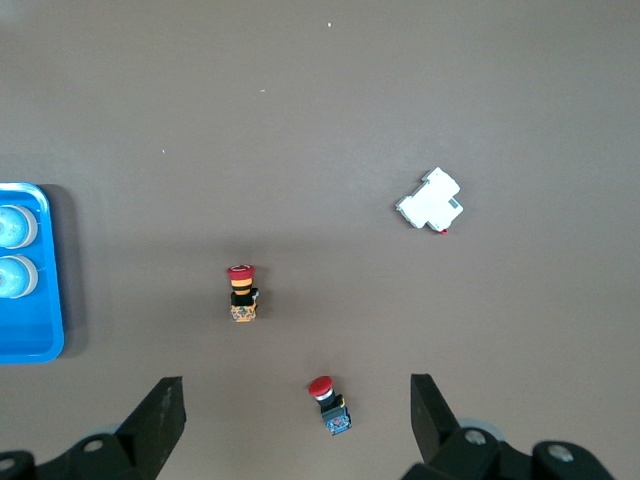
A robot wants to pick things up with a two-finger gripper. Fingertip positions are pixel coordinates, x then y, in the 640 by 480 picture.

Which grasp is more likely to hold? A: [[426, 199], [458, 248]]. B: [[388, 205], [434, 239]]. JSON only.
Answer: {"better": "B", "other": "finger_hits_object"}

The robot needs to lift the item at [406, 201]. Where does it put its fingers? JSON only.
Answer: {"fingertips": [[410, 183], [452, 226]]}

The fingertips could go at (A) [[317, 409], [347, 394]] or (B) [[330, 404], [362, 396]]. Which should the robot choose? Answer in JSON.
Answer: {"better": "A", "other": "finger_hits_object"}

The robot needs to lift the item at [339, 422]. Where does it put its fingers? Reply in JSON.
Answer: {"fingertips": [[314, 408], [348, 392]]}

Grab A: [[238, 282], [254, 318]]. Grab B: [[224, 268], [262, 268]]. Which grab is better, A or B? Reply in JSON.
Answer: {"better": "B", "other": "finger_hits_object"}

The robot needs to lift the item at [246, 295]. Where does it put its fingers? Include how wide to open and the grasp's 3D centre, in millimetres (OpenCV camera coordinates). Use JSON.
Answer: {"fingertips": [[226, 292], [265, 291]], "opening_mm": 57, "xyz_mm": [-111, 73, 565]}

